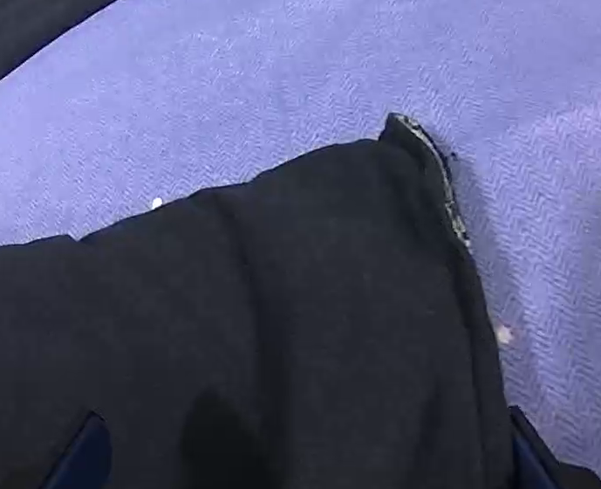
The estimated distance from the hem at pixel (x=440, y=192) to the spot at pixel (x=442, y=373) is 5.4 cm.
Of the two, the pants at pixel (x=100, y=332) and the spot at pixel (x=563, y=36), the one nearest the camera is the pants at pixel (x=100, y=332).
Relative to the camera, the hem at pixel (x=440, y=192) sits at a depth of 15.0 cm.
